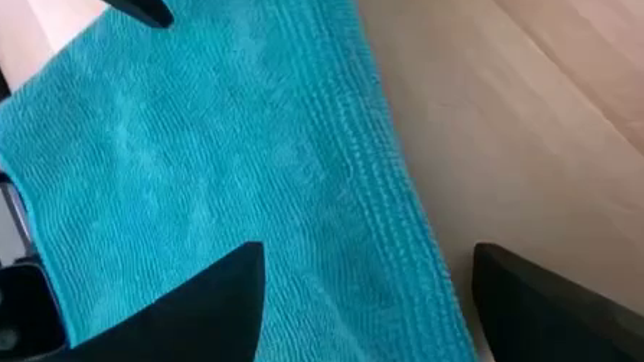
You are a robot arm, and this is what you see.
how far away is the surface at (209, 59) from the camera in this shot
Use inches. around 5.5 inches
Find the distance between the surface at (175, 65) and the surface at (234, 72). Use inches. around 1.0 inches
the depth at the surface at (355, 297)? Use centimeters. around 11.5 centimeters
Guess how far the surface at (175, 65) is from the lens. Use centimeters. around 15.0 centimeters
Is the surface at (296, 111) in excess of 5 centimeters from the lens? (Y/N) Y
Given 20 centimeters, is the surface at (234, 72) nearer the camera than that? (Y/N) Y
